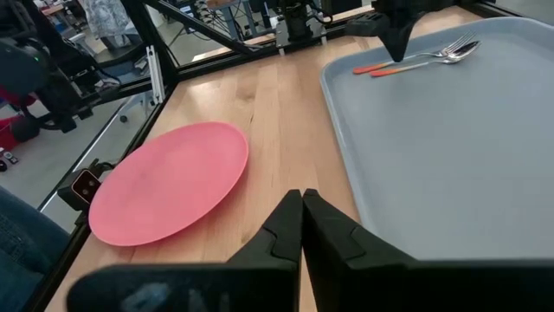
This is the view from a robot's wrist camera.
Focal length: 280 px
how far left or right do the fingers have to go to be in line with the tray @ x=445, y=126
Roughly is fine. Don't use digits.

Twenty centimetres to the right.

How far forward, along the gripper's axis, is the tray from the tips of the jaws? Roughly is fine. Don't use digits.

Twenty-five centimetres.

